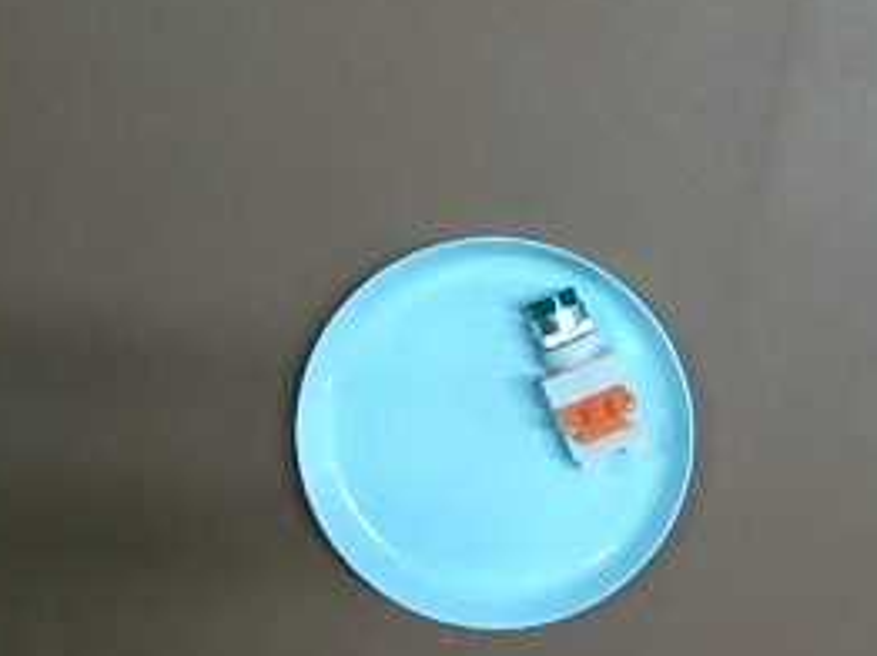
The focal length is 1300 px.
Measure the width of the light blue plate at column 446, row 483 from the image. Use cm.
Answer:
About 18.4 centimeters.
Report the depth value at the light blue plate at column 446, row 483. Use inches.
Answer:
It's 24.2 inches away.
